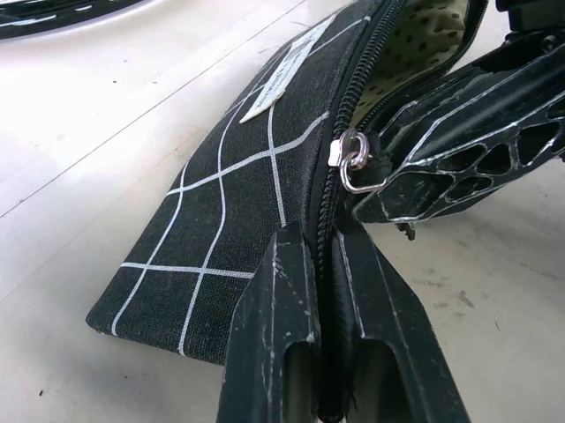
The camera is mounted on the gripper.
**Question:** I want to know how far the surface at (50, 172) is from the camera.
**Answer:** 181 mm

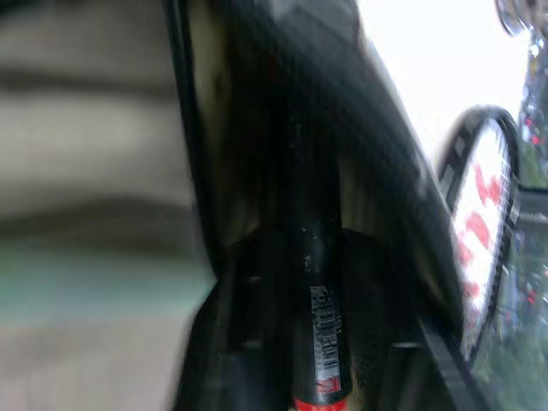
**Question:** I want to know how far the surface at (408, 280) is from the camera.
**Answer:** 67 mm

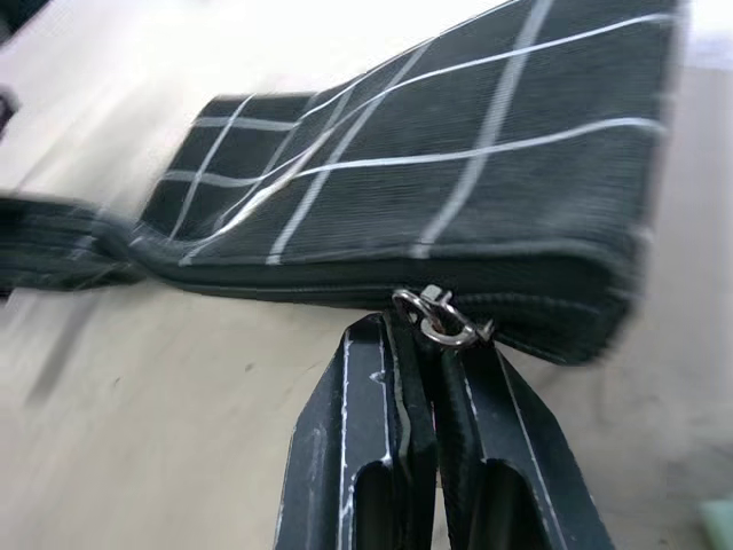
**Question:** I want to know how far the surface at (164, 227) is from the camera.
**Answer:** 183 mm

